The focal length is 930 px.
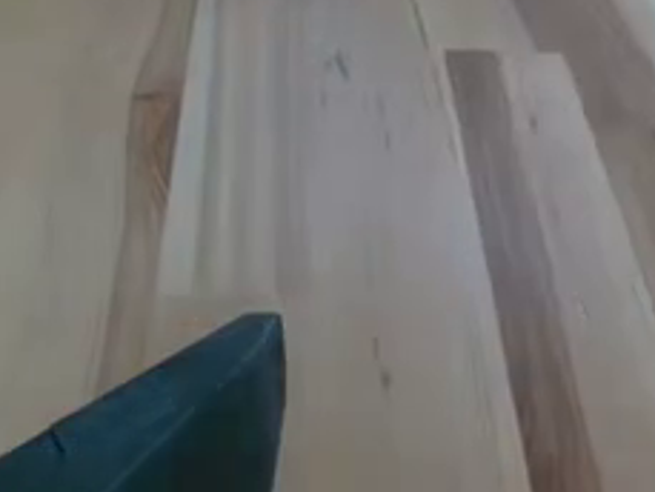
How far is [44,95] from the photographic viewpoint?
30.2 cm

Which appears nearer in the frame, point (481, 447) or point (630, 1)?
point (481, 447)

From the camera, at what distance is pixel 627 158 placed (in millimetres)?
289

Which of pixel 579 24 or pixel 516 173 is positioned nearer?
pixel 516 173

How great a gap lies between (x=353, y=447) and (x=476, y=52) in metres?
0.167

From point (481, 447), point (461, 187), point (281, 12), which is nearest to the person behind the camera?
point (481, 447)

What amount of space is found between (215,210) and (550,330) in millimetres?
99

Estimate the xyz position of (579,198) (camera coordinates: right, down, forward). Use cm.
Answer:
(7.7, -1.4, 27.4)

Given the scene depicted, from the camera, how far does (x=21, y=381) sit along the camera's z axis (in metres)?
0.227

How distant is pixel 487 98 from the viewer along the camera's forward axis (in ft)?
1.013

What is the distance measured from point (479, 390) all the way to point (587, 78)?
0.472 feet

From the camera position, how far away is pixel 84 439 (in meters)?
0.077

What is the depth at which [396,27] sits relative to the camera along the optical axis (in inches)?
13.24

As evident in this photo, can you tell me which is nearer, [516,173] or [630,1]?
[516,173]

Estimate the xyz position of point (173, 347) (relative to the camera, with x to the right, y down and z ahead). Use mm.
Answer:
(-36, 24, 234)

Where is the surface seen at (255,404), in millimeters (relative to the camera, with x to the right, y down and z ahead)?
(-7, 16, 96)

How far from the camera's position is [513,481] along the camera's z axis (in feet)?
0.685

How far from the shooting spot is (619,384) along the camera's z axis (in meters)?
0.227

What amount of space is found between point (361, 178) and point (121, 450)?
209 mm

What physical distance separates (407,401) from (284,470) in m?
0.033

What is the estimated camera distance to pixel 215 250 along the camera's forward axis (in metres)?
0.257

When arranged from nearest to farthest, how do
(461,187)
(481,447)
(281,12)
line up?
(481,447) < (461,187) < (281,12)

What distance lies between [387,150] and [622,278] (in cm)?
8.3
